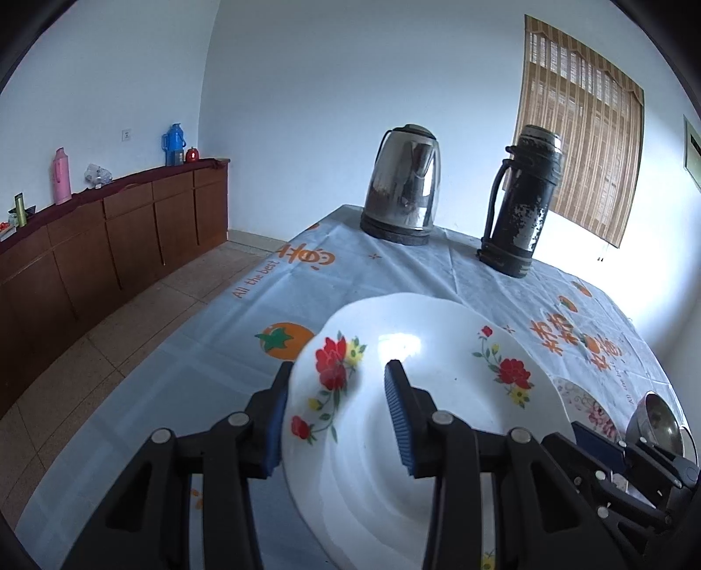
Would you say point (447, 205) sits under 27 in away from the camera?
No.

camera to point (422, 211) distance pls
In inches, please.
About 20.4 in.

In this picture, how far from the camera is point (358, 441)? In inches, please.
About 4.4 in.

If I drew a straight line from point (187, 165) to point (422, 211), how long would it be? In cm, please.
About 192.4 cm.

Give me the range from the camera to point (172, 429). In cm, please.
About 15.3 cm.

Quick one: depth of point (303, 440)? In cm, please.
About 8.8 cm.

